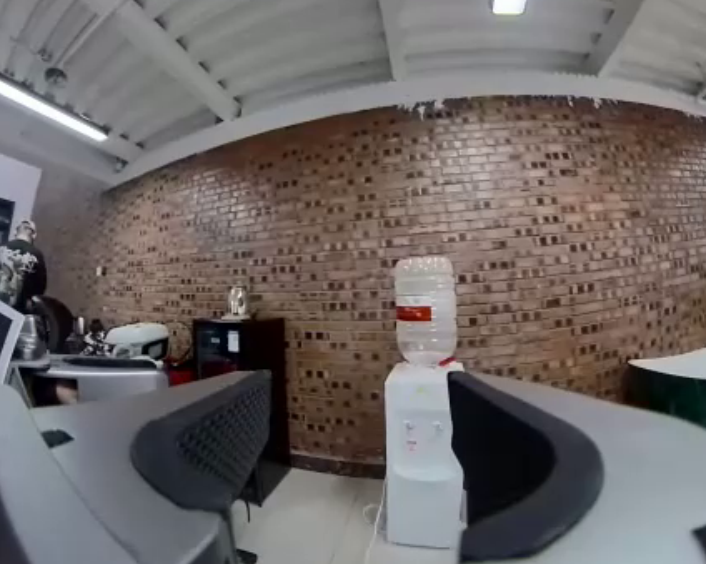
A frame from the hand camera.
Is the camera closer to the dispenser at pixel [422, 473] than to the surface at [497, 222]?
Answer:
yes
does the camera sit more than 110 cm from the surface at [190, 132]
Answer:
yes
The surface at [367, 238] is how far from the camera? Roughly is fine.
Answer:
It's 148 cm away.
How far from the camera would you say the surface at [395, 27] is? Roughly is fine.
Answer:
Close to 105 cm.
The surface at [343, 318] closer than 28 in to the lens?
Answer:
no
